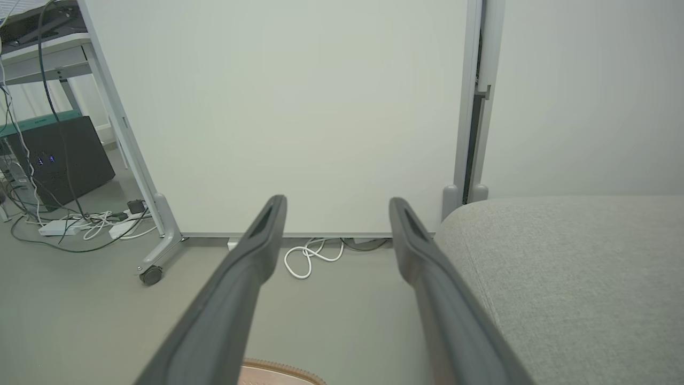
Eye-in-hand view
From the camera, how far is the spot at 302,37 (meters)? 0.622 meters.
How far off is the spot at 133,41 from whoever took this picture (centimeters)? 67.9 centimeters.
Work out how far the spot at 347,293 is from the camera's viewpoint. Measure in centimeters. 74.1 centimeters.
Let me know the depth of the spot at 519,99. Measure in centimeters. 61.3 centimeters.
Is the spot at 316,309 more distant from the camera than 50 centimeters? Yes.
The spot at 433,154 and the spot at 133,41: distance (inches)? 34.2 inches.
